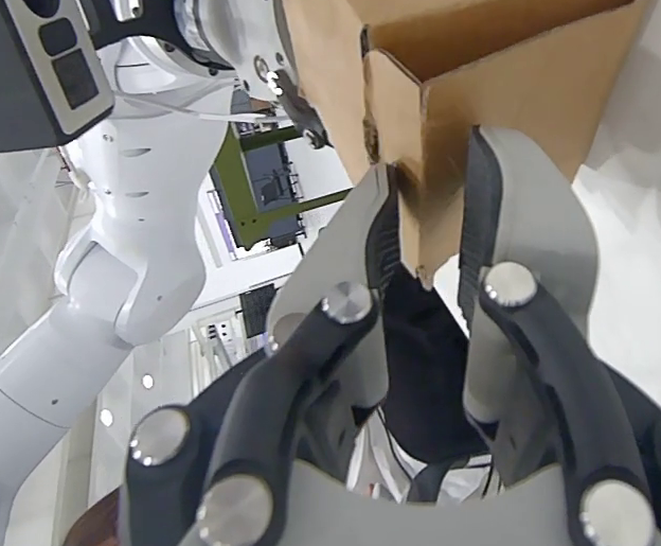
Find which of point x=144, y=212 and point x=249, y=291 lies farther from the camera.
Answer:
Point x=249, y=291
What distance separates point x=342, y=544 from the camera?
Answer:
0.062 metres
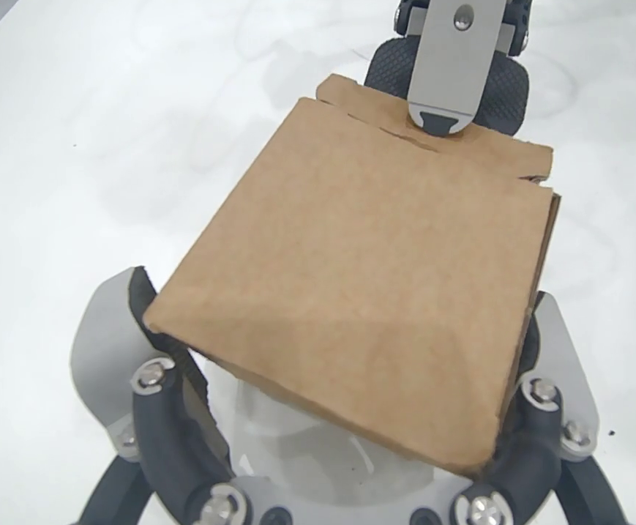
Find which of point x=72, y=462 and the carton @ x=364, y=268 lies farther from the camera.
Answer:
Point x=72, y=462
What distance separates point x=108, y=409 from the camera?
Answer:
0.084 metres
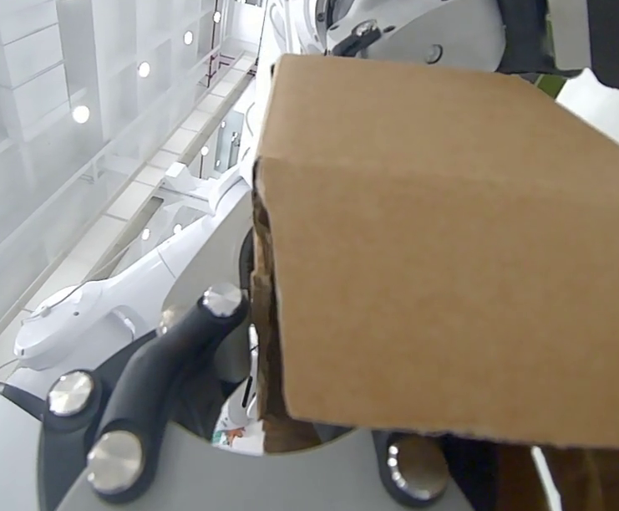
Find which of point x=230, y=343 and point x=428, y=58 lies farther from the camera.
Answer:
Point x=428, y=58
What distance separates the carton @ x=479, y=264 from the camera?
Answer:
0.056 metres
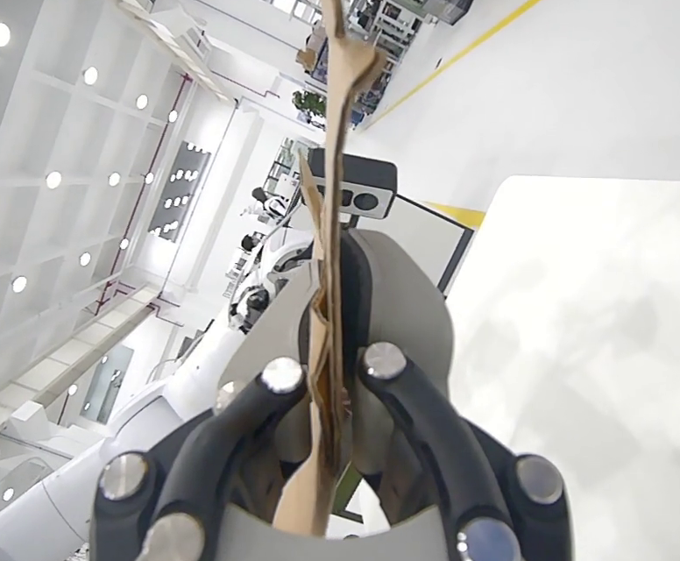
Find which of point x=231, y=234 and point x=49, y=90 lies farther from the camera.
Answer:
Point x=231, y=234
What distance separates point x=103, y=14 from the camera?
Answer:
4.378 metres
